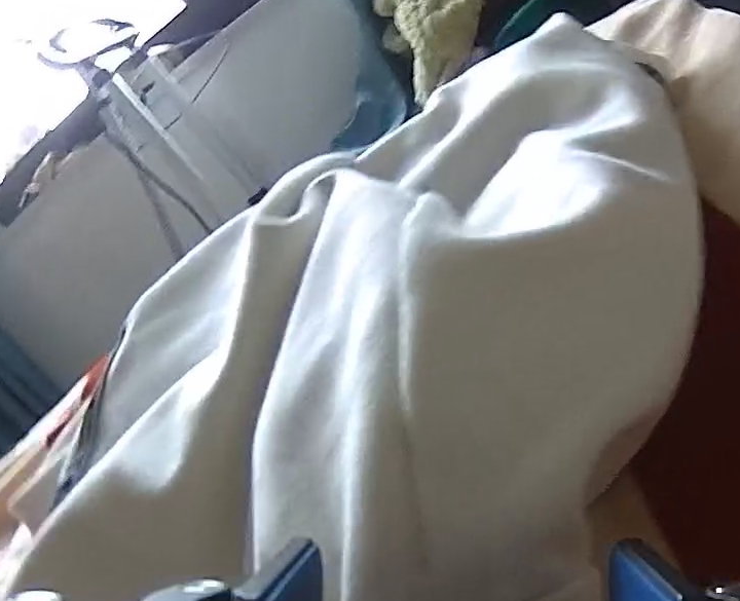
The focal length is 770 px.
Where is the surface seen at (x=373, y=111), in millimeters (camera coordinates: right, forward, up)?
(2, 1548, 390)

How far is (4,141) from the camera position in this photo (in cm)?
187.5

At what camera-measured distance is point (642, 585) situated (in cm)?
10.2

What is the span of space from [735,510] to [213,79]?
167.3 centimetres

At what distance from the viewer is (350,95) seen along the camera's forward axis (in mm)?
1699

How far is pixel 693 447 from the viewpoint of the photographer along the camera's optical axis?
0.734 feet

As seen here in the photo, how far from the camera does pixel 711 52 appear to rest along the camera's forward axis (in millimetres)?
441

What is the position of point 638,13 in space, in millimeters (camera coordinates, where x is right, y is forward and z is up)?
(206, 553, 233)

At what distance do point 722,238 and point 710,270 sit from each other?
21mm

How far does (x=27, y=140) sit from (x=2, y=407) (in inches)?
27.62

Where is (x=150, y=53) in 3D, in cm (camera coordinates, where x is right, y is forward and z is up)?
(-52.1, 168.1, 58.0)

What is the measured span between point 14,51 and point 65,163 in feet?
1.233

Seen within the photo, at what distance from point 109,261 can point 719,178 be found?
1.728 meters

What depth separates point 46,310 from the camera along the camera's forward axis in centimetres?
190.0

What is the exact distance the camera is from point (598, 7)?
115.4 cm

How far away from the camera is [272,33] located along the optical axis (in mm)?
1666

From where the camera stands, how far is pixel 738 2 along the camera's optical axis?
46.3cm
